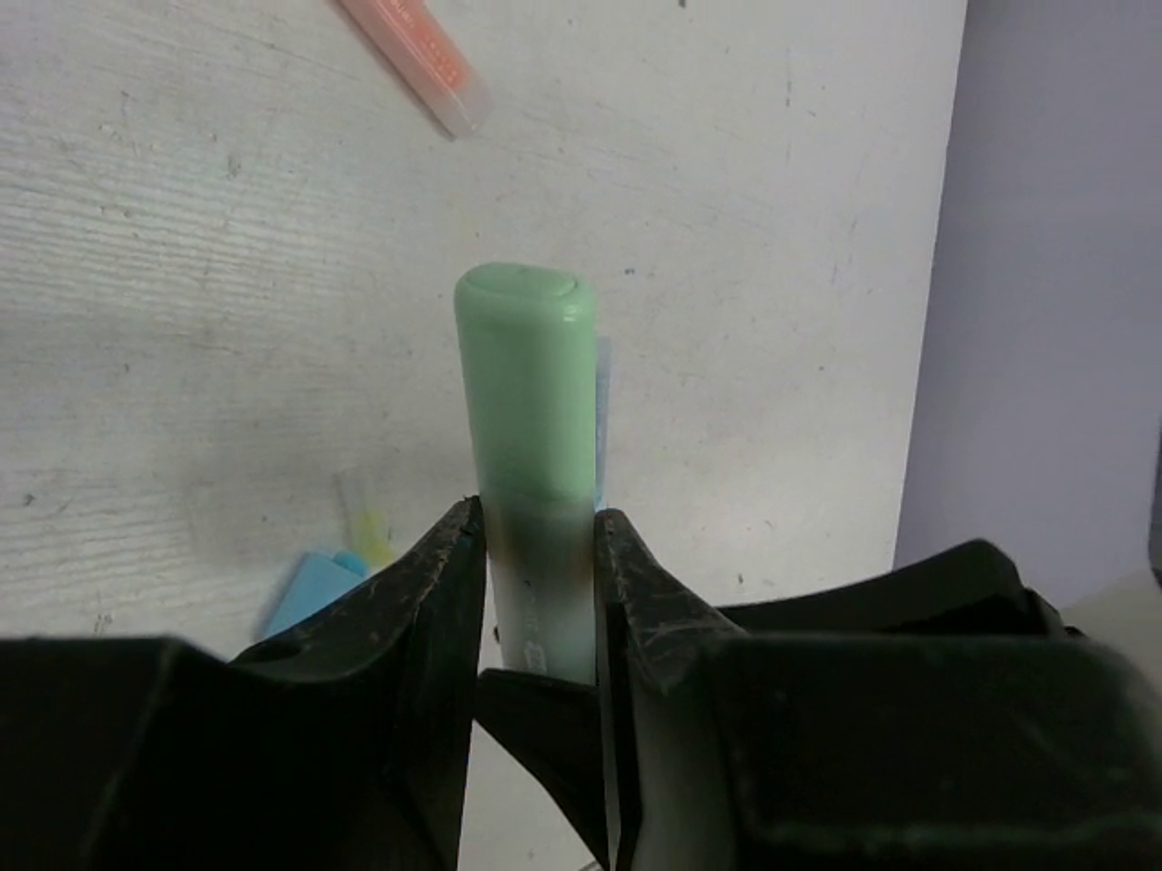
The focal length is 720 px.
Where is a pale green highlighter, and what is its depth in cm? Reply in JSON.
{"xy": [527, 318], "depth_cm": 11.3}
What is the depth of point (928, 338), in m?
0.700
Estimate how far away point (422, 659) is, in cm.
8.3
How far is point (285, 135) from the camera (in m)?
0.238
